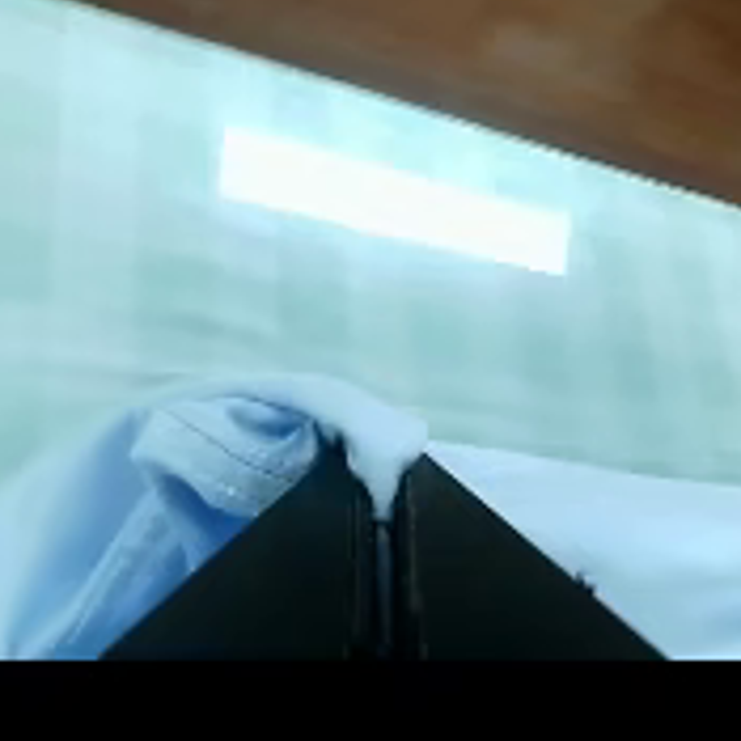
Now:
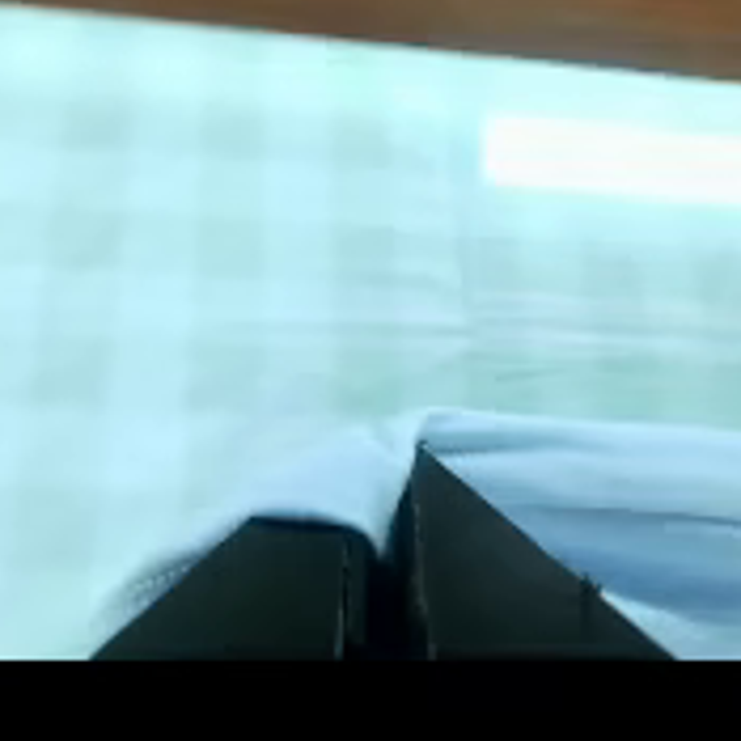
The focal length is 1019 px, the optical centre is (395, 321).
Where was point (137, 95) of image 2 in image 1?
out of view
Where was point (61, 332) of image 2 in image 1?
out of view
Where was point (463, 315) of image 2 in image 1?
[266, 375]
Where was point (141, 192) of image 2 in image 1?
out of view
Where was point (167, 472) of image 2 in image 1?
out of view
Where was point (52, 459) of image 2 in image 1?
out of view
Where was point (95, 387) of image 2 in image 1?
out of view
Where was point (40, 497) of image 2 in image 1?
out of view
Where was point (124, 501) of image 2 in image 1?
out of view
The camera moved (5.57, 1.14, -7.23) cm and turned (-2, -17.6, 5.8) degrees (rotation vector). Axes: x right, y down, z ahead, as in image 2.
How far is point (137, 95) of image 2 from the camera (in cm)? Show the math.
Same point in image 1: out of view, so can't triangulate
Depth ≈ 58.9 cm
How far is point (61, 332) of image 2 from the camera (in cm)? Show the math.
Same point in image 1: out of view, so can't triangulate
Depth ≈ 51.6 cm
